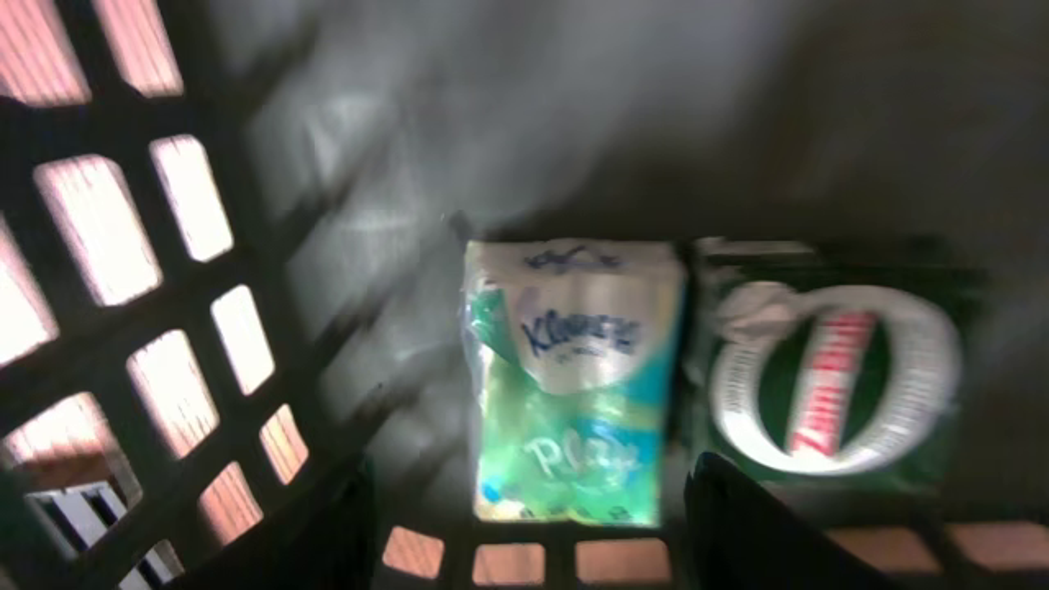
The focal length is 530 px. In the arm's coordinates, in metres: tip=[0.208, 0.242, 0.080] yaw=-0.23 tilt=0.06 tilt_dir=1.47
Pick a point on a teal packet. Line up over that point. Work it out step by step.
Teal packet: at (574, 300)
Spot straight below the gripper: (525, 383)
Error right in the image ≈ 0.011 m
Error up in the image ≈ 0.020 m
Image right, in the arm's axes = (cos(yaw), sin(yaw)) = (cos(-0.23), sin(-0.23)) = (0.974, -0.228)
Image up, in the arm's axes = (-sin(yaw), cos(yaw)) = (0.228, 0.974)
Move = error right * image right + error up * image up = 0.011 * (0.974, -0.228) + 0.020 * (0.228, 0.974) = (0.015, 0.017) m
Target = tip + move = (0.208, 0.242) + (0.015, 0.017) = (0.223, 0.259) m
Distance to move = sqrt(0.015^2 + 0.017^2) = 0.023 m
Lined up already (within 0.02 m)? 0.023 >= 0.02, so no
